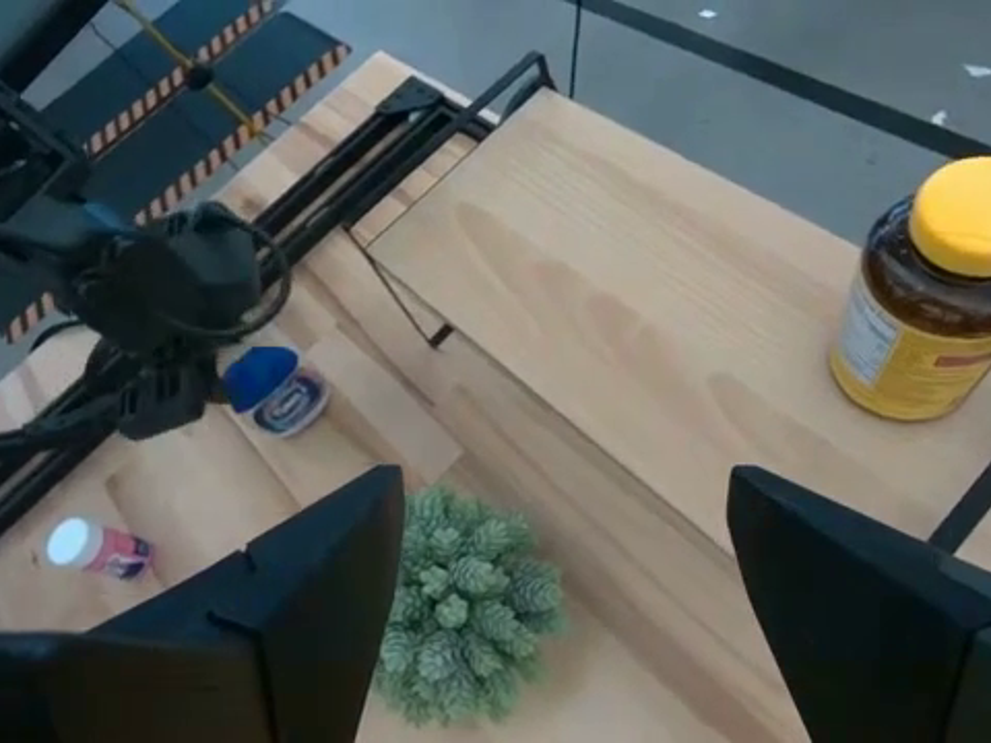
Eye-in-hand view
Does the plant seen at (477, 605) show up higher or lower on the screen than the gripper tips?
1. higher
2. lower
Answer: 2
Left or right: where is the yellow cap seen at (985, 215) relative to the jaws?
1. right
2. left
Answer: 1
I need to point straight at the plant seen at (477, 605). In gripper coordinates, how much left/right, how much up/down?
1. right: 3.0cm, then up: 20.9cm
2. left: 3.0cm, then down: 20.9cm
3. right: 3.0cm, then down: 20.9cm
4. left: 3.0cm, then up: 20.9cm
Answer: 2
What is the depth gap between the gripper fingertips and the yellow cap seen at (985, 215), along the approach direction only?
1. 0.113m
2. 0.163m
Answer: 2
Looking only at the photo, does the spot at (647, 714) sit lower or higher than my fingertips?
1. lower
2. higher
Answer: 1
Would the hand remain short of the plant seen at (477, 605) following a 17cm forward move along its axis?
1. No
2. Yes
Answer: 2
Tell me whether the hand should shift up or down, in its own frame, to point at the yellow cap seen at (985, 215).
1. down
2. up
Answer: 2
